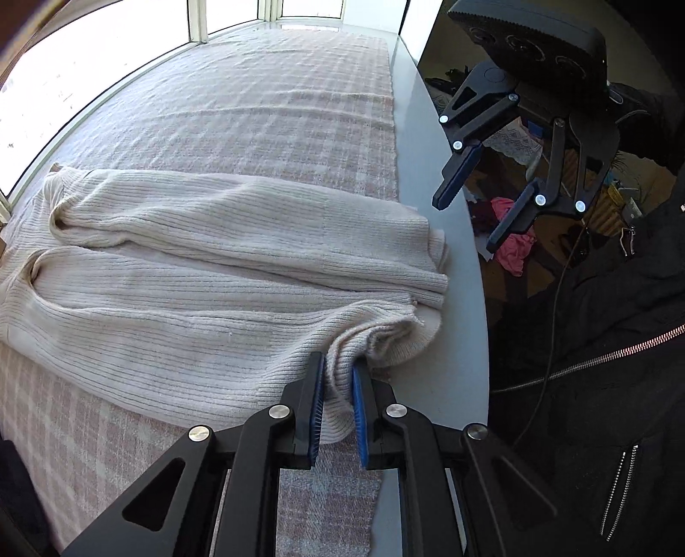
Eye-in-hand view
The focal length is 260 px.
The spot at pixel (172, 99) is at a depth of 292mm.
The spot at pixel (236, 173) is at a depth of 211mm.
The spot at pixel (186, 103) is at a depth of 281mm.
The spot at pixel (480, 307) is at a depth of 190mm.
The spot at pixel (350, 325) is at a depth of 140mm.
